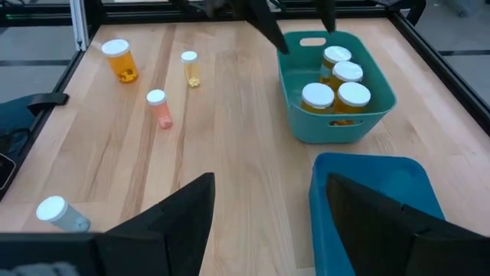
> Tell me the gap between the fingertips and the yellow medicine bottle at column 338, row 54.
Approximately 368 mm.
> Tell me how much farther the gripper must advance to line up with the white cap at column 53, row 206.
Approximately 116 mm.
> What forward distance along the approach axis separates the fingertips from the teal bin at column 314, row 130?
Approximately 232 mm.
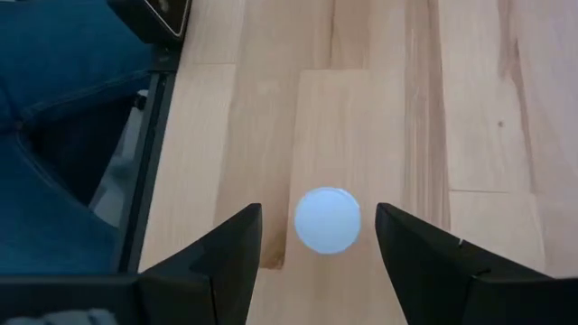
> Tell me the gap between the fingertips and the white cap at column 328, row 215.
Approximately 8 mm.
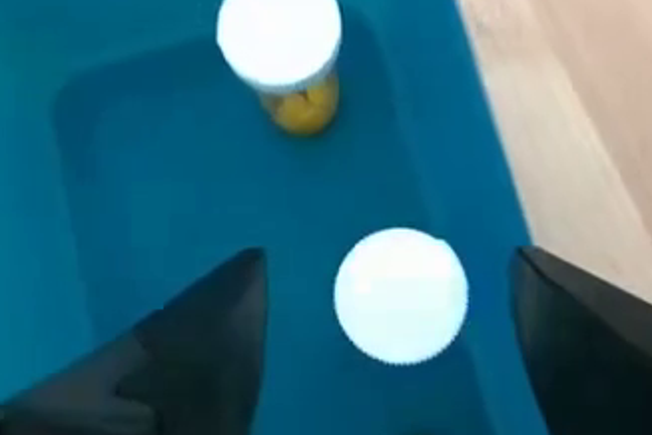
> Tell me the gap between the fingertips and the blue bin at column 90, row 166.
Approximately 121 mm.
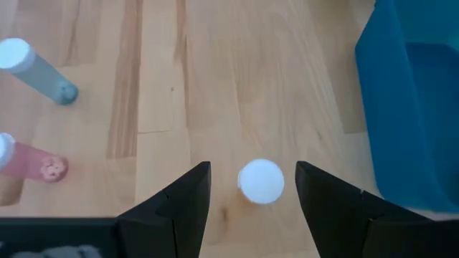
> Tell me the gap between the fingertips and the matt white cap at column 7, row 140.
Approximately 157 mm.
